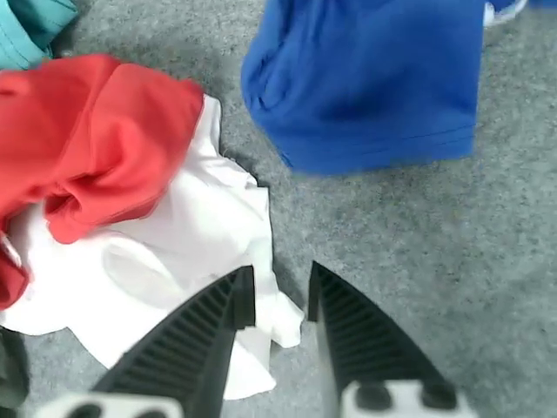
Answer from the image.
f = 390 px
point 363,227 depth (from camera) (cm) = 24.3
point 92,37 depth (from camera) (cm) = 26.6
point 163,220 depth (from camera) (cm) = 20.6
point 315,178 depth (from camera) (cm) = 24.6
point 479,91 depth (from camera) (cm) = 23.3
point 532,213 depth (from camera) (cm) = 23.0
